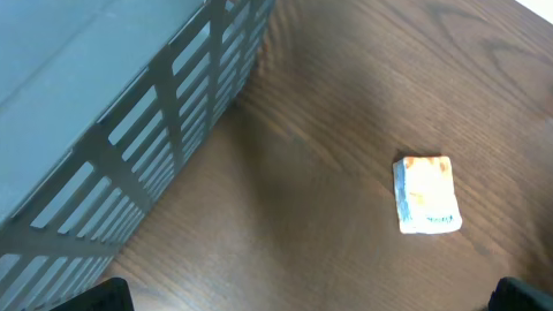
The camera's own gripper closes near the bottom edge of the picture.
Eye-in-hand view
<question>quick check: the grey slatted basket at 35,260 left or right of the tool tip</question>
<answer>Left</answer>
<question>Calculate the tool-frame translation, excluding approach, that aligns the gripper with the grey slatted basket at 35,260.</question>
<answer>Left by 0.11 metres and down by 0.03 metres</answer>
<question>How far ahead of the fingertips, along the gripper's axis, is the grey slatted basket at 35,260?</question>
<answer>0.05 metres</answer>
